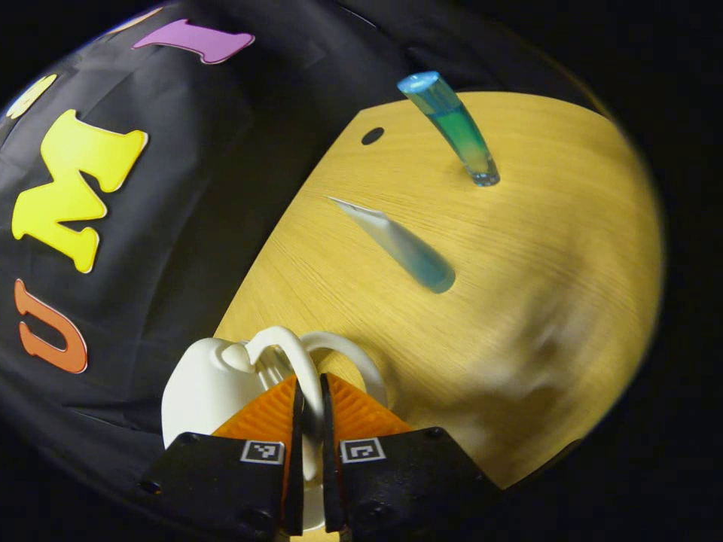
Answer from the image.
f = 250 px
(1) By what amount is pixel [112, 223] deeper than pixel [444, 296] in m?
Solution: 0.057 m
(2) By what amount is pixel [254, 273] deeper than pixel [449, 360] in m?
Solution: 0.303 m
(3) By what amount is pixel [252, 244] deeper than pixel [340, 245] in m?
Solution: 0.151 m
